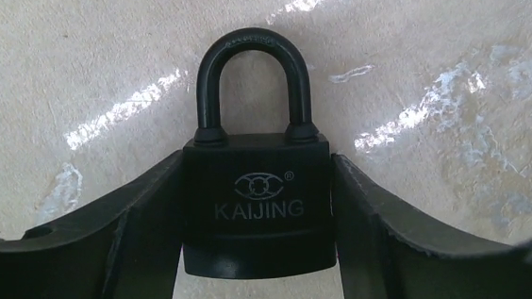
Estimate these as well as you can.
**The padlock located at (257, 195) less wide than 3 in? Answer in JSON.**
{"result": true}

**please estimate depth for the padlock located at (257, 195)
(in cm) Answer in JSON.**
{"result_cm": 12.6}

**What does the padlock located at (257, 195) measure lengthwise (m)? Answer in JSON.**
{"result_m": 0.087}

